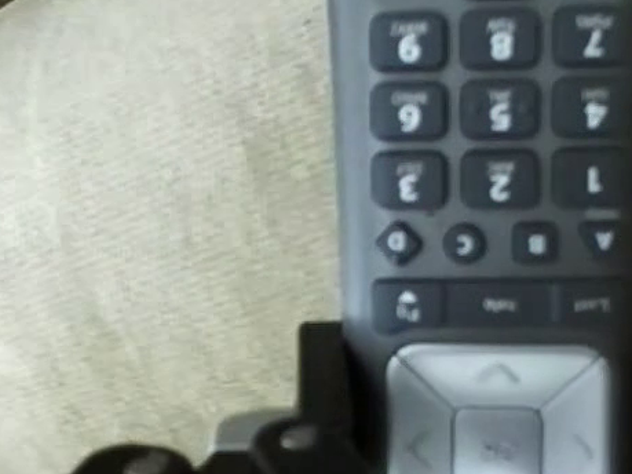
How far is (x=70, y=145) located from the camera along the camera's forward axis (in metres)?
0.41

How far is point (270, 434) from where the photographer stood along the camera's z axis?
0.12 meters

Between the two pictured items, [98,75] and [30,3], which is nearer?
[98,75]

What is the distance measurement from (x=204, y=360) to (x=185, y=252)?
0.05 m

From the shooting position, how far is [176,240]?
39.8 centimetres

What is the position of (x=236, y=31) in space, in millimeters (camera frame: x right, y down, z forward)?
(-30, -77, 381)

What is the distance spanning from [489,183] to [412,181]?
0.037ft

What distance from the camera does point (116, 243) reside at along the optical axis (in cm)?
40.6

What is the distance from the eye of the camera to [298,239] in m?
0.38

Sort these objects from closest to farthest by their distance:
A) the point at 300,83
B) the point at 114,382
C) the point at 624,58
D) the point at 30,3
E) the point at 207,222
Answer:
the point at 624,58
the point at 300,83
the point at 207,222
the point at 114,382
the point at 30,3

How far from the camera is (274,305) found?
394 millimetres

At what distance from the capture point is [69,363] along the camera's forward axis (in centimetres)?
43.2

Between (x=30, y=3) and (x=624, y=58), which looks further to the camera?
(x=30, y=3)

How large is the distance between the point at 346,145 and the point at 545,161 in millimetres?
30

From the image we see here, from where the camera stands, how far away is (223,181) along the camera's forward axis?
385mm

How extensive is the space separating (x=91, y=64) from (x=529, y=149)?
29.9cm

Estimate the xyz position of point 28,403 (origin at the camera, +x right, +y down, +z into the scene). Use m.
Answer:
(-0.128, 0.074, 0.447)

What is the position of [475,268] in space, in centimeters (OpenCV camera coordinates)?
(2.4, 0.5, 15.1)

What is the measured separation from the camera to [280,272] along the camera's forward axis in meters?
0.39

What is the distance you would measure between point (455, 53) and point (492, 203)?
0.02 m

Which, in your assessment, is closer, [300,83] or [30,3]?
[300,83]

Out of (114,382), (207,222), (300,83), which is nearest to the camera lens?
(300,83)

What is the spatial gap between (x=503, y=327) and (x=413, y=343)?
0.01 m
